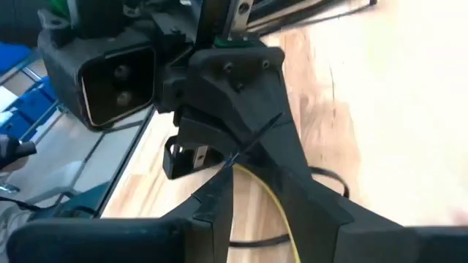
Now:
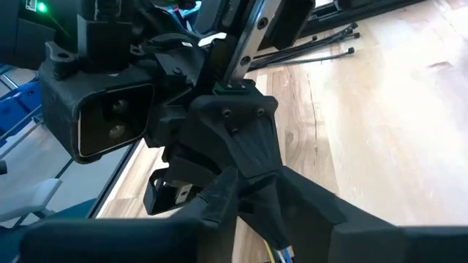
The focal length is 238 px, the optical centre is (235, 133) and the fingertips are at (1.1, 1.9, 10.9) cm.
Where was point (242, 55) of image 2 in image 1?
[239, 2]
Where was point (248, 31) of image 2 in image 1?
out of view
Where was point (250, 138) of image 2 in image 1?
[257, 93]
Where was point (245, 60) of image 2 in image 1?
[244, 8]
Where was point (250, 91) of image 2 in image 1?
[253, 43]
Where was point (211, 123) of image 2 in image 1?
[214, 79]
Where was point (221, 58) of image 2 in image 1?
[217, 5]
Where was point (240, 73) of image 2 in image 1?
[240, 23]
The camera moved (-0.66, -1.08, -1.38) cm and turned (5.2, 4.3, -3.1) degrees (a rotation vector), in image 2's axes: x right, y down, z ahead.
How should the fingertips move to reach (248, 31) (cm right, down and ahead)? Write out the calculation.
Match in image 1: out of view, so can't triangulate
Depth by eye ≈ 11.7 cm
Right of the camera = (x - centre x) × depth / focal length = (248 - 235) × 11.7 / 238 = 0.6 cm
Down from the camera = (y - centre y) × depth / focal length = (31 - 133) × 11.7 / 238 = -5.0 cm
From the fingertips = (right, down, depth) - fingertips = (0.6, -5.0, 11.7) - (1.1, 1.9, 10.9) = (-0.5, -6.9, 0.8) cm
Would closing now pinch that exact spot? no
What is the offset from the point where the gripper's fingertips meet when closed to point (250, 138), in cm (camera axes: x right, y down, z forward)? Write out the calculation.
Match in image 1: (257, 93)
Lens distortion: small
Corrected for the turn = (257, 93) rotated by (-5.2, -4.3, 3.1) degrees = (240, 116)
Parallax in y = 116 - 138 = -22 px
Pixels from centre = 116 - 133 = -17 px
Depth = (focal length × move down - pixels from centre × move ahead) / parallax = (238 × (-1.08) - (-17) × (-1.38)) / (-22) = (-257.04 - 23.46) / (-22) = -280.5 / (-22) = 12.8 cm
Right of the camera = (x - centre x) × depth / focal length = (250 - 235) × 12.8 / 238 = 0.8 cm
Down from the camera = (y - centre y) × depth / focal length = (138 - 133) × 12.8 / 238 = 0.3 cm
From the fingertips = (right, down, depth) - fingertips = (0.8, 0.3, 12.8) - (1.1, 1.9, 10.9) = (-0.3, -1.6, 1.9) cm
Would closing now pinch that exact spot? no
